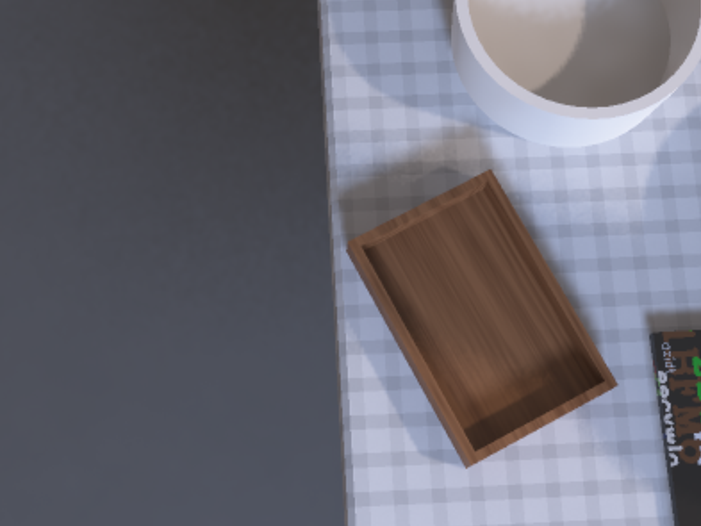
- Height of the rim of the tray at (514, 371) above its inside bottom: 0.3 inches
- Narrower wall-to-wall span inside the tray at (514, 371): 1.6 inches
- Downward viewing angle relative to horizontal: 76 degrees
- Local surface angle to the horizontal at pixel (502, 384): 0 degrees
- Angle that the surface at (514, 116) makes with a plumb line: 5 degrees
